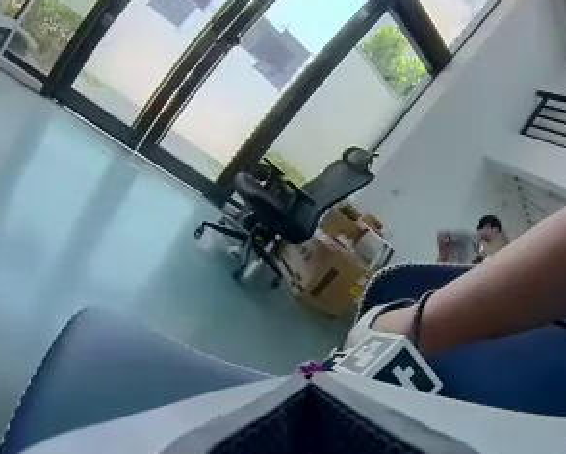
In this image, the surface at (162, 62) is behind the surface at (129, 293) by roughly 1.02m.
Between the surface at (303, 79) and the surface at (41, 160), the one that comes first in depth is the surface at (41, 160).
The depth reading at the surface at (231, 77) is 2.26m.
